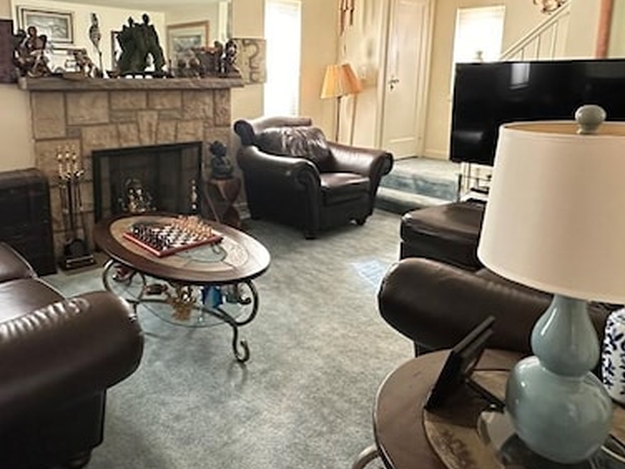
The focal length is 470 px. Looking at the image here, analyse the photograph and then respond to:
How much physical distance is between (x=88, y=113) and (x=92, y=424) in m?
2.44

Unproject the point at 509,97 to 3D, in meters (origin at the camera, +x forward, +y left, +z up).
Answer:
(3.59, -1.40, 1.02)

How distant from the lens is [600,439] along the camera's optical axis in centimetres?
96

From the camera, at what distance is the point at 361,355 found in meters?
2.46

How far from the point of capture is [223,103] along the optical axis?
13.6ft

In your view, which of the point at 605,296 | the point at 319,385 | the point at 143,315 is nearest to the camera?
the point at 605,296

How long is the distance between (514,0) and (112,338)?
17.8 ft

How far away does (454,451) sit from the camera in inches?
40.6

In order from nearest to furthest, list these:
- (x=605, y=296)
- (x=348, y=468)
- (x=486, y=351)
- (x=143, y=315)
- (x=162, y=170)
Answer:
1. (x=605, y=296)
2. (x=486, y=351)
3. (x=348, y=468)
4. (x=143, y=315)
5. (x=162, y=170)

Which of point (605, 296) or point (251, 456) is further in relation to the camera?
point (251, 456)

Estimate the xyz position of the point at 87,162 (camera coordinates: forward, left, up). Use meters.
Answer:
(3.32, 1.71, 0.55)

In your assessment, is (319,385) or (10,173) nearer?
(319,385)

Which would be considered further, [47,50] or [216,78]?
[216,78]

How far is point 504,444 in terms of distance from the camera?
1.05m

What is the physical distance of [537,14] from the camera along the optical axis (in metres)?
4.96

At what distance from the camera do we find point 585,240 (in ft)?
2.57

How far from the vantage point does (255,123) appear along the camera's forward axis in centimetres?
431

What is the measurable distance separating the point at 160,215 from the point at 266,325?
94 cm

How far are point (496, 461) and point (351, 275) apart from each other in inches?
92.6

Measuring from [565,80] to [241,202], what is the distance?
9.08ft

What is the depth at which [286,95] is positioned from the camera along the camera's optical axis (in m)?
4.99

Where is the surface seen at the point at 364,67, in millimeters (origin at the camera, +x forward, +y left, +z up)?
(5314, -568, 1918)

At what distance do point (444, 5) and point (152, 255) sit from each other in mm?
5254
